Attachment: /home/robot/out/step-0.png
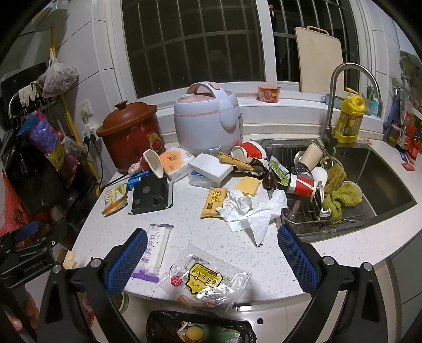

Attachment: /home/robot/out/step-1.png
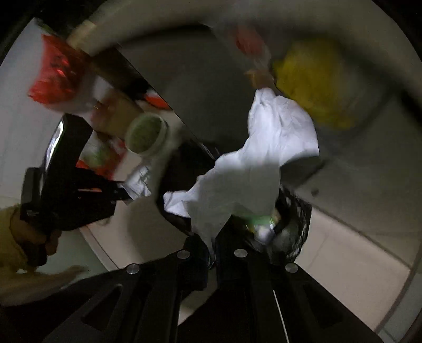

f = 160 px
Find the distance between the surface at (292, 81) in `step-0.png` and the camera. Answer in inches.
Around 23.9 inches.
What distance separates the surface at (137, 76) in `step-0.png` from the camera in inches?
Looks like 22.6 inches.
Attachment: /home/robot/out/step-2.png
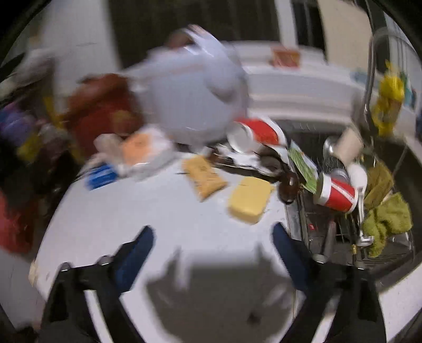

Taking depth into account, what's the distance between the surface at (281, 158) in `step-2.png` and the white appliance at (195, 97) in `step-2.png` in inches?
roughly 6.2 inches
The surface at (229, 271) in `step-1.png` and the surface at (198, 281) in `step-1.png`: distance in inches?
It comes to 0.6 inches.
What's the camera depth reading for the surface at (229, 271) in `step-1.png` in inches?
About 2.7 inches.
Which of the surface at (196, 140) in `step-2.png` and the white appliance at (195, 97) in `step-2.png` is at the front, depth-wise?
It looks like the white appliance at (195, 97) in `step-2.png` is nearer.
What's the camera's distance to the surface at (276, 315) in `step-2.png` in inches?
It's roughly 4.4 inches from the lens.
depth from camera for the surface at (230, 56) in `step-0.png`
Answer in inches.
About 20.8 inches.
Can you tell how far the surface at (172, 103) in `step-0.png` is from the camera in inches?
25.9 inches from the camera.
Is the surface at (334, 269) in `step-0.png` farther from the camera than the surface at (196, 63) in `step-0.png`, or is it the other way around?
The surface at (196, 63) in `step-0.png` is farther.
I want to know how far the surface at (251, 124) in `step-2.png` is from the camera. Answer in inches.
Looks like 10.2 inches.
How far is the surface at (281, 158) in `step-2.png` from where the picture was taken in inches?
Estimated at 8.3 inches.
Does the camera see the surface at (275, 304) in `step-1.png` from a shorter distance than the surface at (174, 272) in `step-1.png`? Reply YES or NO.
YES
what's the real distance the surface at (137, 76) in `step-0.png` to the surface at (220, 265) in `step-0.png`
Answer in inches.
approx 31.6 inches
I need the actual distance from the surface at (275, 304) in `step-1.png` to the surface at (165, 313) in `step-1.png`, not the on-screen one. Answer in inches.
Straight line: 1.6 inches.
